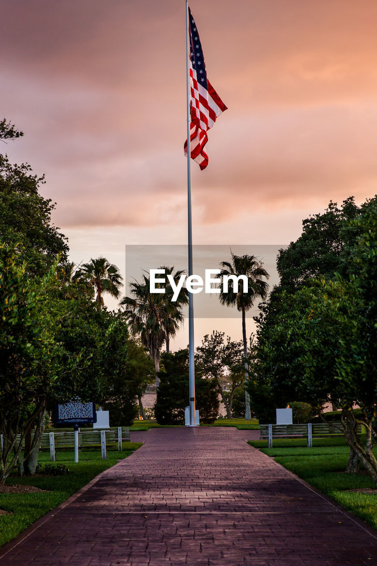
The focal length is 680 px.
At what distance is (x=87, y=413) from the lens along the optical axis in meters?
20.3

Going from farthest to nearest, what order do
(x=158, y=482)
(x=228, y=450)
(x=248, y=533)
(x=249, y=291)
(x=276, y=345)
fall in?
1. (x=249, y=291)
2. (x=228, y=450)
3. (x=276, y=345)
4. (x=158, y=482)
5. (x=248, y=533)

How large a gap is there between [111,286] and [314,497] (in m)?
41.6

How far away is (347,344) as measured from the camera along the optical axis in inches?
432

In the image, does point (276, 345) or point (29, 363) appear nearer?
point (29, 363)

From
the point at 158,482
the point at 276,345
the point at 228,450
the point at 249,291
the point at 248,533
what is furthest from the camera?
the point at 249,291

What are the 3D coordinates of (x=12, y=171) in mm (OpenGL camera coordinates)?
(-10731, 6805, -41563)

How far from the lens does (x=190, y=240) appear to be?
138ft

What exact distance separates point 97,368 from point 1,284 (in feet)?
21.3

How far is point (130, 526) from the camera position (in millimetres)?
10491

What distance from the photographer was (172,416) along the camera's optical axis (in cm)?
5163

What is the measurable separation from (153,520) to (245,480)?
5.67 m

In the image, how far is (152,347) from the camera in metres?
61.5

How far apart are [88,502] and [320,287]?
30.5ft

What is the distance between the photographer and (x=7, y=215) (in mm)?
37192

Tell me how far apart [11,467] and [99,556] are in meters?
7.46

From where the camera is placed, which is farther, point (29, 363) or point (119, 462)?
point (119, 462)

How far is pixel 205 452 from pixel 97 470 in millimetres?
6916

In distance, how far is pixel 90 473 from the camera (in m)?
18.1

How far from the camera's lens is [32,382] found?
1285 centimetres

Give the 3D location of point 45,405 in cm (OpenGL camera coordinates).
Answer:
(-338, -290, -1613)

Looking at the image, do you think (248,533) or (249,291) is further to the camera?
(249,291)

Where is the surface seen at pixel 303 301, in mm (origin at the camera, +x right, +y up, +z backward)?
(3762, -596, -22313)
